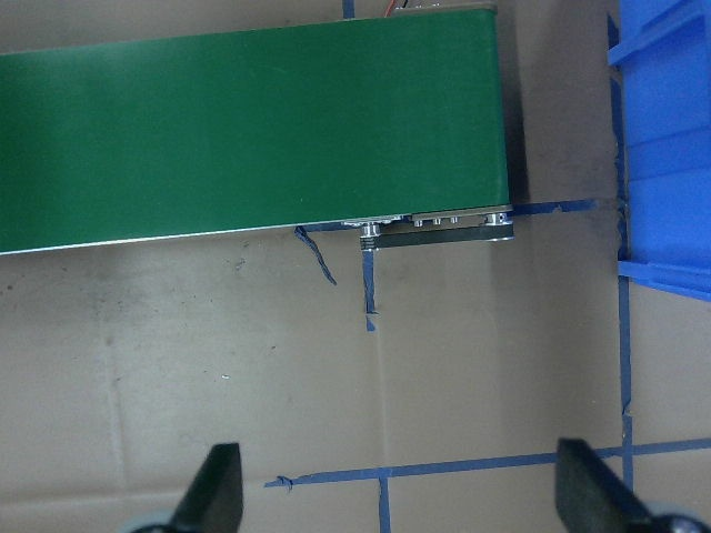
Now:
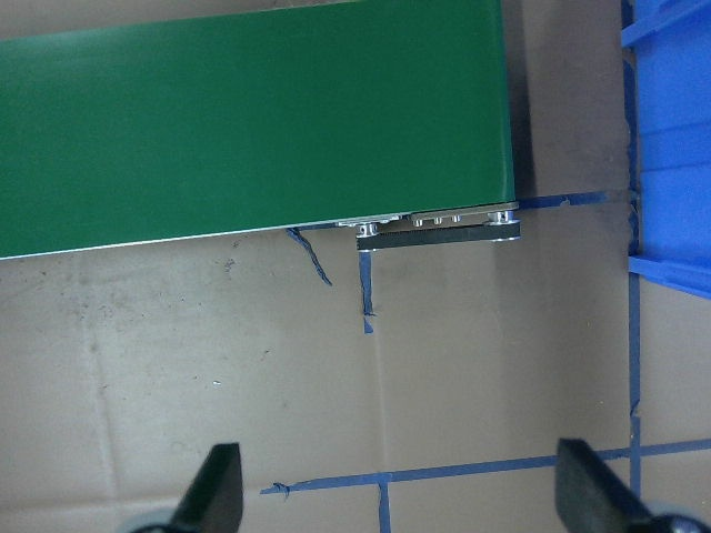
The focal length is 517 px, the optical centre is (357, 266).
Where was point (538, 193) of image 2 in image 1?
[531, 200]
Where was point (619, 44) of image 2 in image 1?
[606, 63]
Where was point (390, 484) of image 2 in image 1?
[390, 479]
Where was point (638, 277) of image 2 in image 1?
[627, 280]
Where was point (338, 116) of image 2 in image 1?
[345, 123]
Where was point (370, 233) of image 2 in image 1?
[373, 233]
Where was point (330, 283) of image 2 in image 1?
[335, 282]
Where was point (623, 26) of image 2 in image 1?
[610, 46]
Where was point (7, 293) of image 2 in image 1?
[29, 288]
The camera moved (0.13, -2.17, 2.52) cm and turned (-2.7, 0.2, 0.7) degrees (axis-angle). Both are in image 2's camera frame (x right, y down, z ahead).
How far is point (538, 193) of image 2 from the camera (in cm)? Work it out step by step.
Match in image 1: (531, 200)
Lens distortion: small
With the camera's turn undone = (531, 200) rotated by (2.7, -0.2, -0.7) degrees = (529, 173)
Disparity in y = 173 - 193 = -20 px
Pixels from centre = 173 - 266 = -93 px
Depth = (focal length * move down - pixels from centre * move ahead) / disparity = (517 * (-2.17) - (-93) * 2.52) / (-20) = (-1121.89 - (-234.36)) / (-20) = -887.53 / (-20) = 44.4 cm
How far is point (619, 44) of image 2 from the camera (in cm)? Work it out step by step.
Match in image 1: (606, 63)
Lens distortion: small
With the camera's turn undone = (606, 63) rotated by (2.7, -0.2, -0.7) degrees = (606, 32)
Disparity in x = 606 - 619 = -13 px
Pixels from centre = 606 - 357 = 249 px
Depth = (focal length * move right - pixels from centre * move ahead) / disparity = (517 * 0.13 - 249 * 2.52) / (-13) = (67.21 - 627.48) / (-13) = -560.27 / (-13) = 43.1 cm
